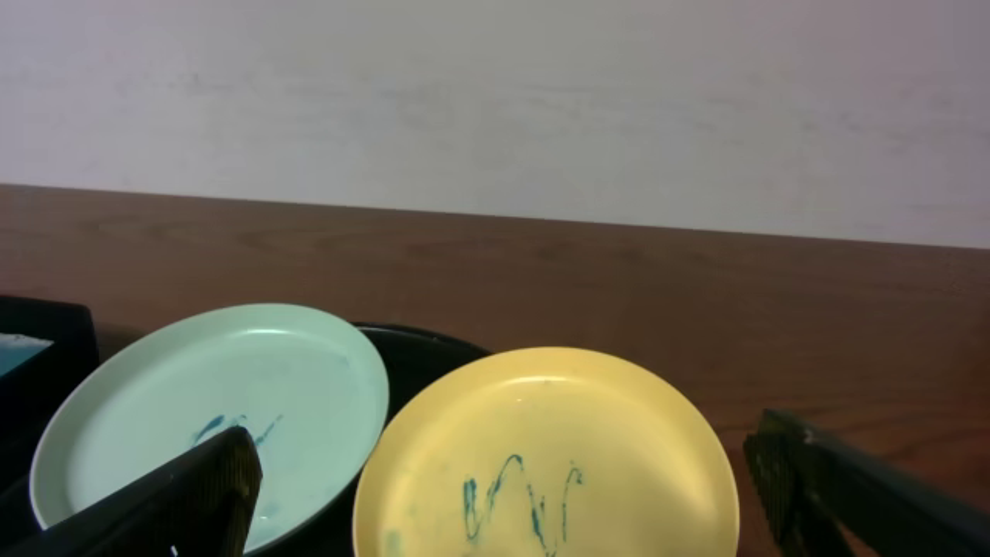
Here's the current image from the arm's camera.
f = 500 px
Which is the shorter reach from the fingertips, the yellow plate at pixel column 551, row 449 or the pale mint plate at pixel column 217, row 404?
=> the yellow plate
Which is the shorter reach from the fingertips, the black basin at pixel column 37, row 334 or the glossy black tray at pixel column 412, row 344?
=> the glossy black tray
